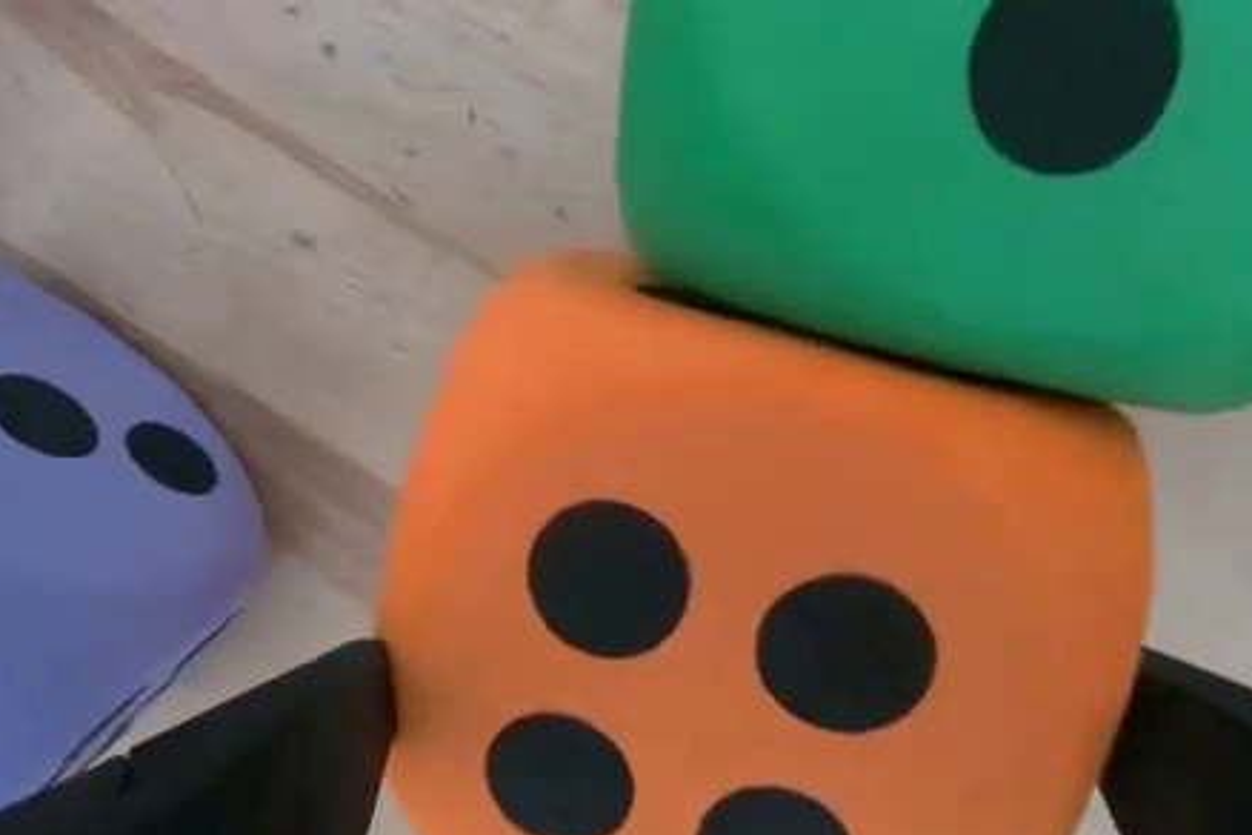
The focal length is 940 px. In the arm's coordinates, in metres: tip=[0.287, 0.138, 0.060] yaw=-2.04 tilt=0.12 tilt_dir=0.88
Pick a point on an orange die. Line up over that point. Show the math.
Orange die: pixel (767, 630)
Where the gripper would land: (732, 683)
Error right in the picture ≈ 0.003 m
Error up in the picture ≈ 0.014 m
Picture right, in the arm's axes = (cos(yaw), sin(yaw)) = (cos(-2.04), sin(-2.04)) = (-0.452, -0.892)
Picture up, in the arm's axes = (-sin(yaw), cos(yaw)) = (0.892, -0.452)
Move = error right × picture right + error up × picture up = 0.003 × (-0.452, -0.892) + 0.014 × (0.892, -0.452) = (0.011, -0.009) m
Goal = tip + move = (0.287, 0.138) + (0.011, -0.009) = (0.298, 0.129) m
Length of the move = √(0.011² + (-0.009)²) = 0.014 m
Lined up to begin with (within 0.02 m)? 0.014 < 0.02, so yes
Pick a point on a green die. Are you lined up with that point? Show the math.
Green die: pixel (1039, 173)
Where the gripper would land: (732, 683)
Error right in the picture ≈ 0.022 m
Error up in the picture ≈ 0.055 m
Picture right, in the arm's axes = (cos(yaw), sin(yaw)) = (cos(-2.04), sin(-2.04)) = (-0.452, -0.892)
Picture up, in the arm's axes = (-sin(yaw), cos(yaw)) = (0.892, -0.452)
Move = error right × picture right + error up × picture up = 0.022 × (-0.452, -0.892) + 0.055 × (0.892, -0.452) = (0.039, -0.044) m
Goal = tip + move = (0.287, 0.138) + (0.039, -0.044) = (0.326, 0.094) m
Length of the move = √(0.039² + (-0.044)²) = 0.059 m
Lined up (within 0.02 m)? 0.059 ≥ 0.02, so no
